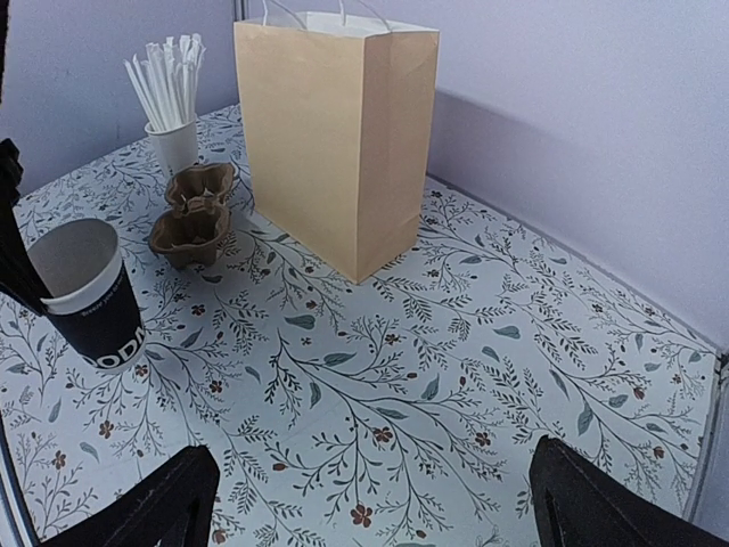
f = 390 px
State the lateral offset of the cup at 76,261 with respect to the gripper tips. Measure in inches. Just the number. Count right as positive.
-9.2
Left or right of the gripper: the tan paper bag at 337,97?
left
how far is the tan paper bag off the gripper line vertically in the hand cam
Measure in inches. Just the number. Count up as positive.
3.5
If I'm looking through this camera, how far away is the cup at 76,261? Measure in inches. Just the number.
9.9
